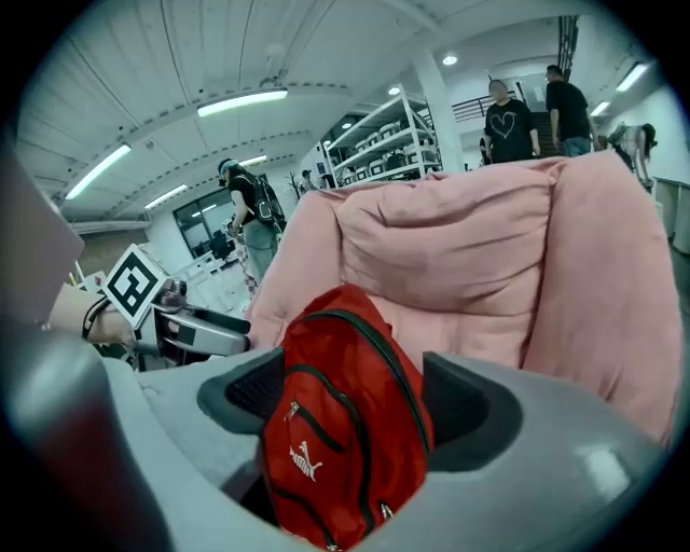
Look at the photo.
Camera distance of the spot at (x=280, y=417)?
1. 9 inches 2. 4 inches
1. 9 inches

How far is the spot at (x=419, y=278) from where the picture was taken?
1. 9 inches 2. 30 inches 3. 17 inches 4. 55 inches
1. 9 inches

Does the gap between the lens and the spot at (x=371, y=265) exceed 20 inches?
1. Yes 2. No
2. No

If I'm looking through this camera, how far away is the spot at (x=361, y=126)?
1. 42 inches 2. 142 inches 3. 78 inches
3. 78 inches

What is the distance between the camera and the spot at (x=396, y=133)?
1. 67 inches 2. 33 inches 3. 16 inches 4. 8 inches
1. 67 inches

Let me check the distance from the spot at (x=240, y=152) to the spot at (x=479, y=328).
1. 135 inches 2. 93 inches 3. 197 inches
3. 197 inches

